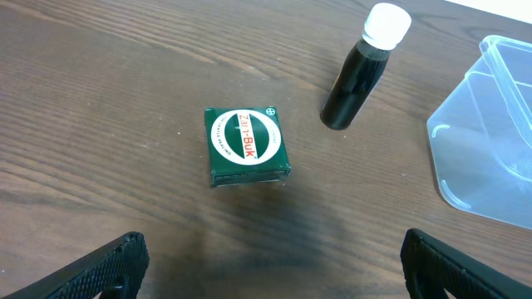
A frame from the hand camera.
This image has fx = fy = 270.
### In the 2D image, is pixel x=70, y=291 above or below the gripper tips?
below

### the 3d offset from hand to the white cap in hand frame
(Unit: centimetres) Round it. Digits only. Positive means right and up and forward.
[9, 7, 14]

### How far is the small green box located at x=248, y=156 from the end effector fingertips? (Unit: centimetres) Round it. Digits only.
12

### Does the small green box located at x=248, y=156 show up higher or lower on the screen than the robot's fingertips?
higher

